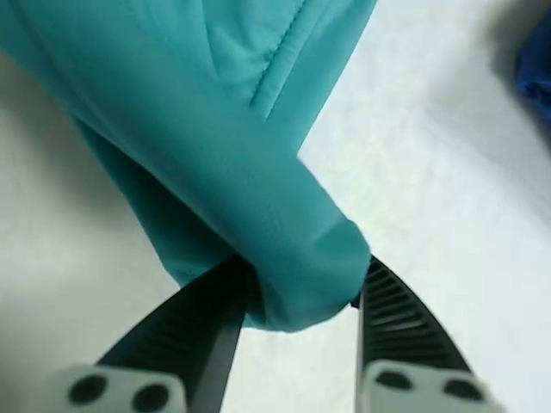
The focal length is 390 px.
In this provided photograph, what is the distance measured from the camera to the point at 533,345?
0.639ft

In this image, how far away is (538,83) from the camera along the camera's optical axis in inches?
5.97

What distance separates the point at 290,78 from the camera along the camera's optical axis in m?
0.14

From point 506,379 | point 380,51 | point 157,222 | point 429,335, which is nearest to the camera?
point 429,335

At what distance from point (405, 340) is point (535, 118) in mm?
144

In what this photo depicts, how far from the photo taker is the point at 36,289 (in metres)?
0.14

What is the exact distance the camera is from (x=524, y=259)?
186mm

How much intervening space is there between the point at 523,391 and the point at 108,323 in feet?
0.66

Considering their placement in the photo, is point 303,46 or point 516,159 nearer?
point 303,46

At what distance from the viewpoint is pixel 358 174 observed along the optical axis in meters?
0.16

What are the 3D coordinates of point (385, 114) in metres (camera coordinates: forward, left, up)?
(0.159, -0.047, 0.035)

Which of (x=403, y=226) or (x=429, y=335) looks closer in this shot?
(x=429, y=335)

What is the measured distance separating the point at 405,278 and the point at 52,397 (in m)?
0.14

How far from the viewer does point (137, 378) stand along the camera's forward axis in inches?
2.89

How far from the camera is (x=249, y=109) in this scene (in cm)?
13.2

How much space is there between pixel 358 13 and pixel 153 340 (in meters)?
0.13

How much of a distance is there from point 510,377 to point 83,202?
212mm

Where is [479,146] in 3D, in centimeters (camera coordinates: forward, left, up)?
(17.2, -9.1, 2.4)

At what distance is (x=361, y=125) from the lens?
0.517ft

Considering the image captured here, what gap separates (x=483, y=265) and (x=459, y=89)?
80 millimetres

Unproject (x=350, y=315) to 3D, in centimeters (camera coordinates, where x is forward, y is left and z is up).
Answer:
(16.8, -3.4, -4.9)

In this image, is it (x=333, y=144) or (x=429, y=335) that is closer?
(x=429, y=335)

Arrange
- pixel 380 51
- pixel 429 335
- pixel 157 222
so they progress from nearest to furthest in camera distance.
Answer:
pixel 429 335 < pixel 157 222 < pixel 380 51
